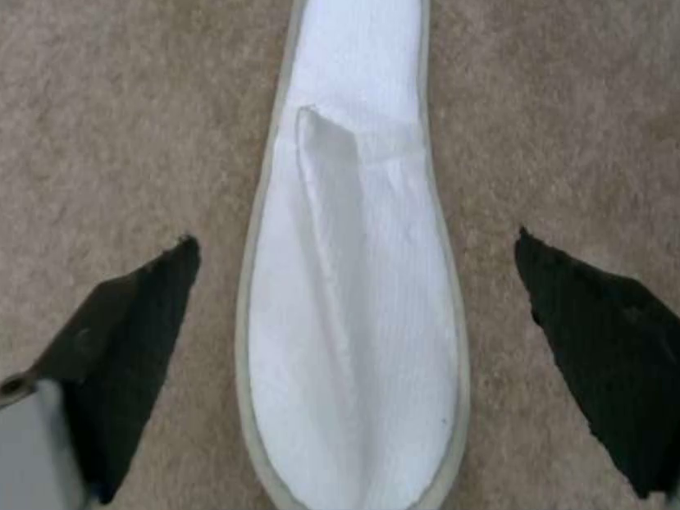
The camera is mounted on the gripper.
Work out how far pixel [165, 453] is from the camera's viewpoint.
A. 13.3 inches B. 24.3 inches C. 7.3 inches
C

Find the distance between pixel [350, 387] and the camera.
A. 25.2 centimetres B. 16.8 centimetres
B

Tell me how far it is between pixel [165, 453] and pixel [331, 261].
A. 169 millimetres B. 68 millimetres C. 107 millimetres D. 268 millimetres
C

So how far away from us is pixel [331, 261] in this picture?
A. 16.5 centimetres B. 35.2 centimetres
A

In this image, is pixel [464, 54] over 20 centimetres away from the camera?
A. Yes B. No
A

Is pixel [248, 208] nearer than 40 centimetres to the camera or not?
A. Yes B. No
A

